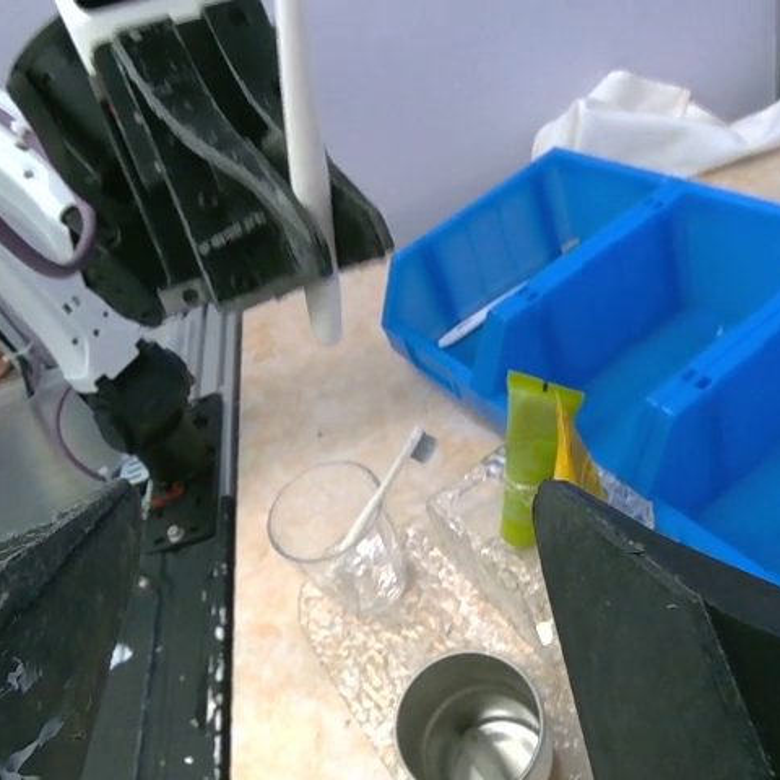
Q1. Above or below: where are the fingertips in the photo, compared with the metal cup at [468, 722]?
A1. Above

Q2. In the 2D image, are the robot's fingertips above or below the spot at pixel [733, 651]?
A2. Above

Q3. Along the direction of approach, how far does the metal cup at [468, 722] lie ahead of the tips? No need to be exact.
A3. About 4 cm

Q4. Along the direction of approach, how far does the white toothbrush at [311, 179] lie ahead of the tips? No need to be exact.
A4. About 9 cm

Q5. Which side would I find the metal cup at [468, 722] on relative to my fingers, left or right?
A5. Right

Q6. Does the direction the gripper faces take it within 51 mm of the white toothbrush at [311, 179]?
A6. Yes

